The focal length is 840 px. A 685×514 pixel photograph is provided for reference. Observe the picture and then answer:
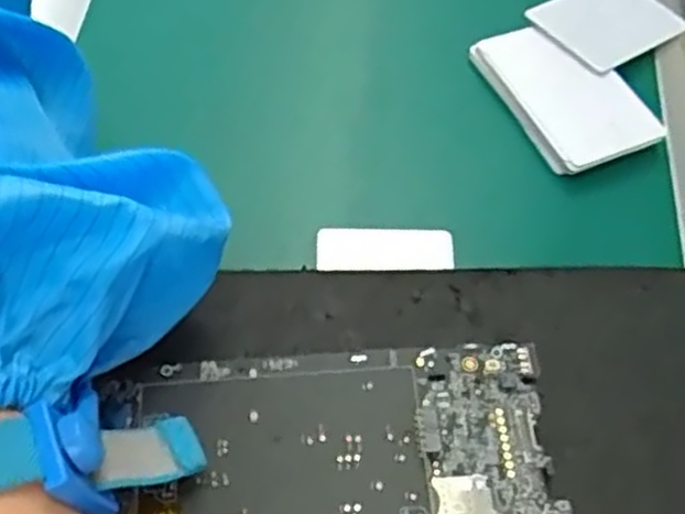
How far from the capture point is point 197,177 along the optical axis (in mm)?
274

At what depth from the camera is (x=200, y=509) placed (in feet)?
0.843

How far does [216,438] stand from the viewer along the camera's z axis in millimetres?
270

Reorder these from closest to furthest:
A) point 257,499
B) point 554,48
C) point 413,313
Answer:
point 257,499
point 413,313
point 554,48

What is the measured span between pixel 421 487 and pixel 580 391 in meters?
0.064

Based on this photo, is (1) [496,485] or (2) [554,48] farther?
(2) [554,48]

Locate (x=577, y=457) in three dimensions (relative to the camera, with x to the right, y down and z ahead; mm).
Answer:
(75, 64, 268)

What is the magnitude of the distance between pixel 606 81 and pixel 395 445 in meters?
0.245

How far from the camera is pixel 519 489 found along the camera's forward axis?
260 millimetres

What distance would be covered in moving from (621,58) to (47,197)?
309 millimetres

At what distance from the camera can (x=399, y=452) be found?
10.47 inches

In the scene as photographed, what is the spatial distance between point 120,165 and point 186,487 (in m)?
0.104

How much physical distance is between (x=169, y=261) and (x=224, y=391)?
0.168 ft

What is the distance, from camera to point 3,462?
21.5 cm

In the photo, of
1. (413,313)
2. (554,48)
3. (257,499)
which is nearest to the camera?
(257,499)

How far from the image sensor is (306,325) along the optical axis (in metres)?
0.301

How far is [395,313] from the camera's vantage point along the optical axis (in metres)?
0.305

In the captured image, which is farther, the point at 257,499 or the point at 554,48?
the point at 554,48

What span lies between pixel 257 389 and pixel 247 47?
496 millimetres

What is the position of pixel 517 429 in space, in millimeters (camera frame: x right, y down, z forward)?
(56, 56, 270)

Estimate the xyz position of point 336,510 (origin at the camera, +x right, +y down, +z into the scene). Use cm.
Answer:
(-0.2, 7.8, 25.6)

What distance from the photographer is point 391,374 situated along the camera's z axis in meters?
0.281
